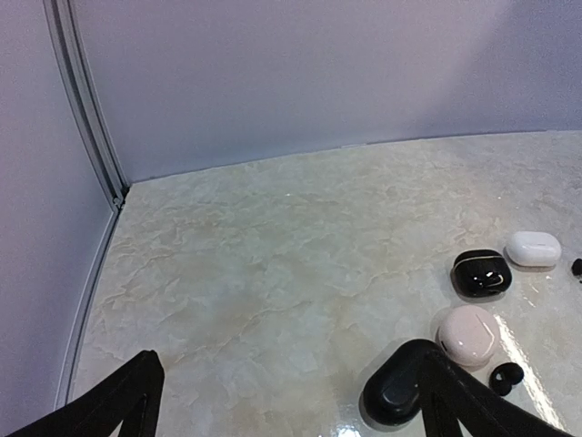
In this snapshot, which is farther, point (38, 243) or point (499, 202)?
point (499, 202)

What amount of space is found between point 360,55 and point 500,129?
350 millimetres

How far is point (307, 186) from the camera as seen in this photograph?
37.5 cm

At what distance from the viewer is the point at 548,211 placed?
30.0cm

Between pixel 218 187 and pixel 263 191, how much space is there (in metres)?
0.062

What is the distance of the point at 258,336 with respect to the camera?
0.731 ft

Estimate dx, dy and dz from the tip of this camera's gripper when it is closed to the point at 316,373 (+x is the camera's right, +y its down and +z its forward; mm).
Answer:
(19, 58, 103)

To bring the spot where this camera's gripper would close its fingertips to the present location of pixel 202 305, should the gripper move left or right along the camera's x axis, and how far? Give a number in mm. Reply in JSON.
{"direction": "left", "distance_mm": 74}

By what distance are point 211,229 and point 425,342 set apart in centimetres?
23.5

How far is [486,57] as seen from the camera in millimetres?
411

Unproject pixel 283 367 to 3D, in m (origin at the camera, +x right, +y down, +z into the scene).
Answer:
(-0.004, 0.108, 0.201)

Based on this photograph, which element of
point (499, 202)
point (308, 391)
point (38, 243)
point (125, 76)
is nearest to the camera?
point (308, 391)

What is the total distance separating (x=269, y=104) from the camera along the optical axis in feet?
1.367

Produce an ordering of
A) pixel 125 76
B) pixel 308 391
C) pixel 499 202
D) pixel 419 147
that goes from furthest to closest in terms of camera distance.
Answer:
1. pixel 419 147
2. pixel 125 76
3. pixel 499 202
4. pixel 308 391

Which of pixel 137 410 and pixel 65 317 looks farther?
pixel 65 317

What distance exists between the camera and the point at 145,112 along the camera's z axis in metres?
0.387

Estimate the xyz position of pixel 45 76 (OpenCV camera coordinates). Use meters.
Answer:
(-0.292, -0.166, 0.265)

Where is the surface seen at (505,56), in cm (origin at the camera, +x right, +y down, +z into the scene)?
(38.8, -28.3, 41.2)

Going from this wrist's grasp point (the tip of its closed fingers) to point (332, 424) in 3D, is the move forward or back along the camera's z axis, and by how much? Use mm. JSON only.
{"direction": "forward", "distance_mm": 73}

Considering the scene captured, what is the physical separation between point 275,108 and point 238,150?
8.3 centimetres

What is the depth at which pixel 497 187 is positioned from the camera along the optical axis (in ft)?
1.138

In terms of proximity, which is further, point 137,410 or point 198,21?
point 198,21

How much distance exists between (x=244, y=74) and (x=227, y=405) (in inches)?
14.85

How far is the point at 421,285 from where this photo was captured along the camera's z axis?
24.5 cm

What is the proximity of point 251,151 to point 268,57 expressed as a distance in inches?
5.62

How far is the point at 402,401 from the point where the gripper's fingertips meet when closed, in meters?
0.107

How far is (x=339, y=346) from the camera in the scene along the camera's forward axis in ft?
0.691
